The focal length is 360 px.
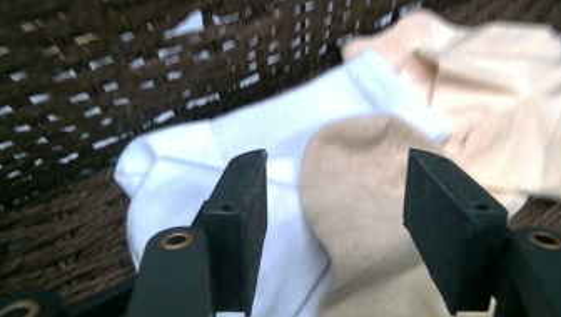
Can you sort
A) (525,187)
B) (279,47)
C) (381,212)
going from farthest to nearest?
1. (279,47)
2. (525,187)
3. (381,212)

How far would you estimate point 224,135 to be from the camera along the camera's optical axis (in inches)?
7.38

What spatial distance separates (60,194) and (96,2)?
0.323 feet

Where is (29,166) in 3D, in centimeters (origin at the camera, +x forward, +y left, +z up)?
(17.8, 12.0, -0.4)

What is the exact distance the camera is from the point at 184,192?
150 mm

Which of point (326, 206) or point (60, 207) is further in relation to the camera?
point (60, 207)

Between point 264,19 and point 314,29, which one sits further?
point 314,29

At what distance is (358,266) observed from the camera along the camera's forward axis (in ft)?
0.421

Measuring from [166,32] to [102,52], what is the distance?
2.7 centimetres

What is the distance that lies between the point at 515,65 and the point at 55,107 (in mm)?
221

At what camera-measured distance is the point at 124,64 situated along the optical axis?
16.2cm

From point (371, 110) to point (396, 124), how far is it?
28mm

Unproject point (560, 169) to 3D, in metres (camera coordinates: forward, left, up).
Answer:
(0.161, -0.130, -0.005)

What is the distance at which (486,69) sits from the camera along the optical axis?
0.178m

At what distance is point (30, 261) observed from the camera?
0.553 ft

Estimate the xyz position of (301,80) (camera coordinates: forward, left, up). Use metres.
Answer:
(0.212, -0.013, 0.045)

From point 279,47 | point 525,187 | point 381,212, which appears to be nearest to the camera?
point 381,212

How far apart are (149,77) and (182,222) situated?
0.072 meters

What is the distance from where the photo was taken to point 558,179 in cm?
16.0

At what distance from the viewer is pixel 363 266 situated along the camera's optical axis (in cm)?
12.8

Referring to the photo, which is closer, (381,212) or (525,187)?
(381,212)

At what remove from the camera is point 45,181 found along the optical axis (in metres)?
0.188

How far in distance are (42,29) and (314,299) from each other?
14.6 centimetres
